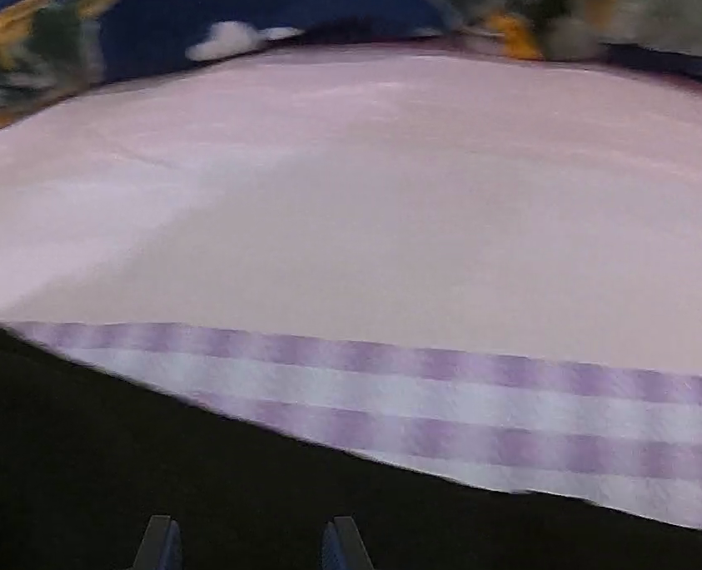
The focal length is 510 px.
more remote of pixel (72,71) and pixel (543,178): pixel (72,71)
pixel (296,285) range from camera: 7.6in
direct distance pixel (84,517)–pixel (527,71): 13.3in
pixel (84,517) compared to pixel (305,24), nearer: pixel (84,517)
